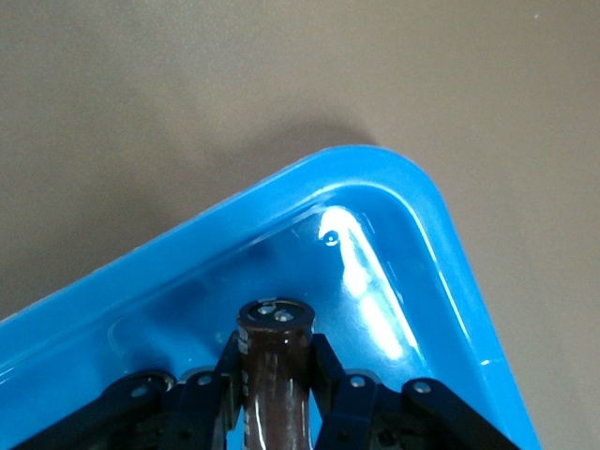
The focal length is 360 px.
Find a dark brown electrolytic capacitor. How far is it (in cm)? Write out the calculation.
Position in the image: (274, 327)
Edge pixels: (242, 374), (308, 374)
Size in pixels = 308 - 242 = 66 px
True size ≈ 2.4 cm
Depth = focal length × true size / size in pixels = 360 × 2.4 / 66 = 13.1 cm
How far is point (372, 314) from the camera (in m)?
0.162
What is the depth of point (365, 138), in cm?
14.7
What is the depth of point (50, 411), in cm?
15.2
